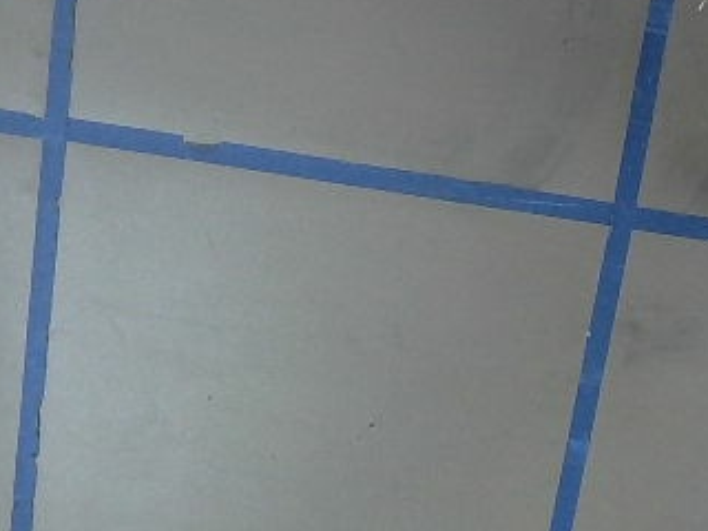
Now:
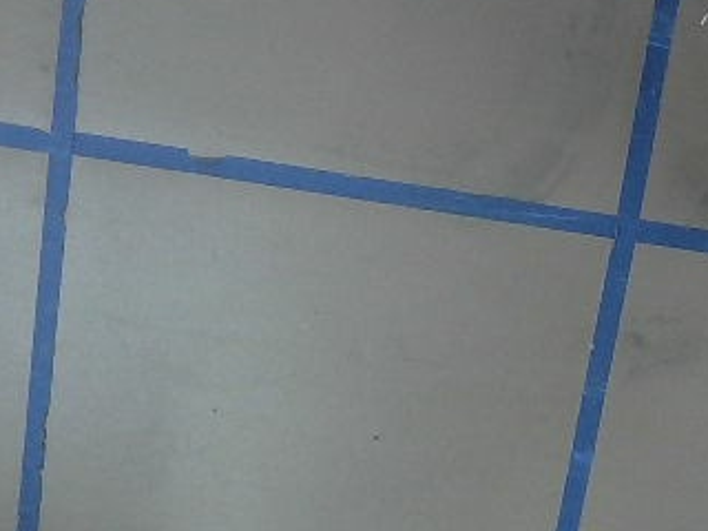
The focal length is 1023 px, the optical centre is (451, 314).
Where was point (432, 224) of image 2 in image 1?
[428, 211]
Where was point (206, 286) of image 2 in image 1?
[202, 273]
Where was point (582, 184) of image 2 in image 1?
[579, 171]
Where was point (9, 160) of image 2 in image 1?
[3, 146]
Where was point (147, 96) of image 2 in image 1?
[141, 81]
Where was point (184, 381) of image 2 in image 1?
[179, 368]
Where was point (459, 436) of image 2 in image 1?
[455, 424]
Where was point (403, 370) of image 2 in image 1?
[399, 357]
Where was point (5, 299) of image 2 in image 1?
out of view
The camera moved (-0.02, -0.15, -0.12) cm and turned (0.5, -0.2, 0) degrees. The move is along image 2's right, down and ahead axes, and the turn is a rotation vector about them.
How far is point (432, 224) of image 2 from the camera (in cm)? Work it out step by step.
Match in image 1: (428, 211)
Lens distortion: small
With the camera's turn undone = (428, 211) rotated by (-0.5, 0.2, 0) degrees = (432, 220)
Parallax in y = 220 - 224 = -4 px, too small to triangulate
Depth by eye: about 44.0 cm
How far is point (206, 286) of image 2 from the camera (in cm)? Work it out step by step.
Match in image 1: (202, 273)
Lens distortion: small
With the camera's turn undone = (202, 273) rotated by (-0.5, 0.2, 0) degrees = (206, 282)
Parallax in y = 282 - 286 = -4 px, too small to triangulate
Depth by eye: about 44.7 cm
